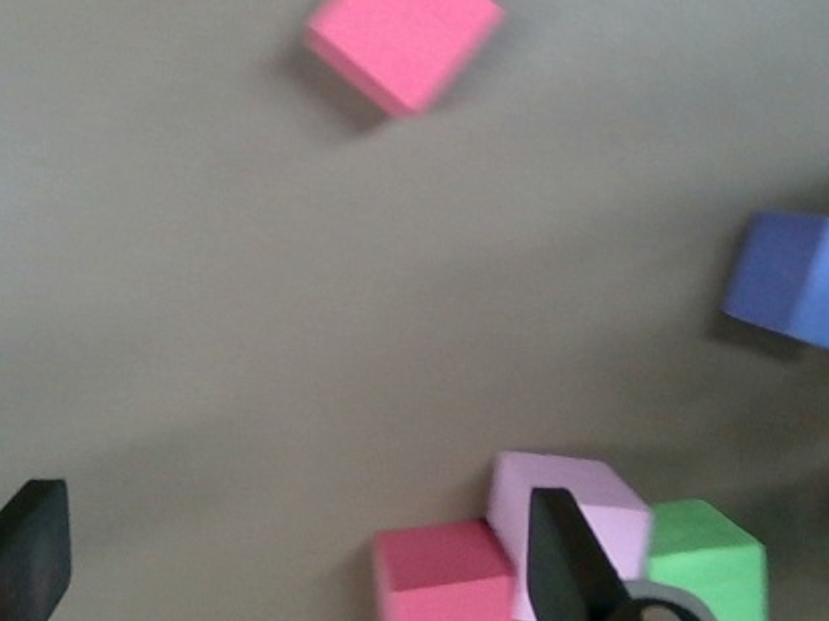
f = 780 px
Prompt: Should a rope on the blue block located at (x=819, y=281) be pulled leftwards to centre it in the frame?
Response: yes

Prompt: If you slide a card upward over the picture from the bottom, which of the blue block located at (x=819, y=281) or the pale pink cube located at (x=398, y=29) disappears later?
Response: the pale pink cube

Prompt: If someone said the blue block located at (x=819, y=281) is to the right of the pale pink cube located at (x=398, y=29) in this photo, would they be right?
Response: yes

